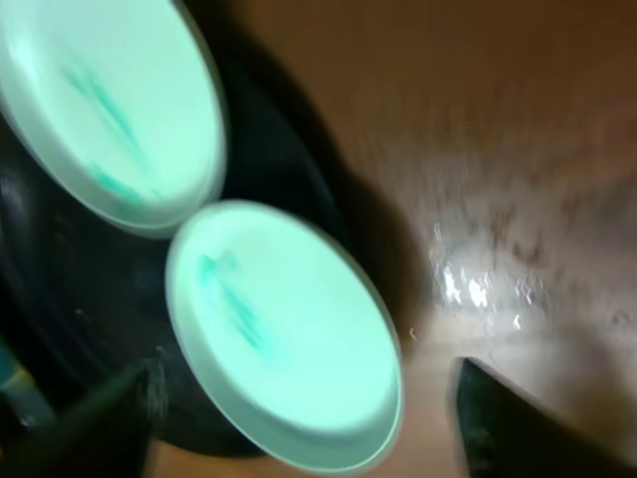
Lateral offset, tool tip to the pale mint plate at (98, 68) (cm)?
left: 12.9 centimetres
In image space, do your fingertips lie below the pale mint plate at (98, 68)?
yes
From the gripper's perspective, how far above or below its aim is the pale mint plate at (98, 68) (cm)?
up: 5.6 centimetres
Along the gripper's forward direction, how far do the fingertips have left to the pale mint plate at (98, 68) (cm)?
approximately 21.7 centimetres
